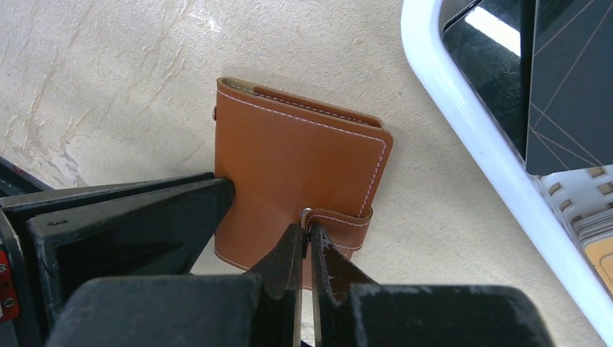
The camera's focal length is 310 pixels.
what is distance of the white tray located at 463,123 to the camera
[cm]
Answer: 8.5
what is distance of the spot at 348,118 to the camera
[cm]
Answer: 13.3
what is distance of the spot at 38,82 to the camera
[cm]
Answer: 16.9
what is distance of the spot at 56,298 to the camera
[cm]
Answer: 9.0
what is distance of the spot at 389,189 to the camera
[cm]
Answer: 14.9
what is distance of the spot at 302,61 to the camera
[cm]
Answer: 12.8
